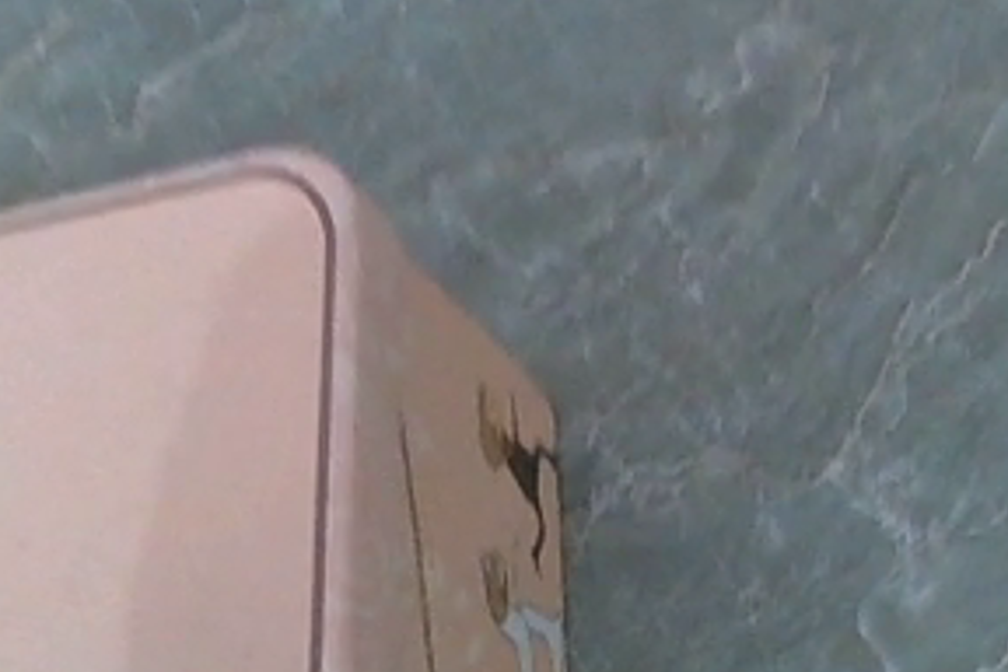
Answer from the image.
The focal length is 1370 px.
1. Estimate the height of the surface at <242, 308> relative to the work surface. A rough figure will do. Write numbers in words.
eight centimetres
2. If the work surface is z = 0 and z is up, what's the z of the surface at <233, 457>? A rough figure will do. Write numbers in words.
eight centimetres
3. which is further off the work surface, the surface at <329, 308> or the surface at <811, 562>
the surface at <329, 308>
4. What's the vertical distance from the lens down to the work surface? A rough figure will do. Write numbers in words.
twenty-two centimetres
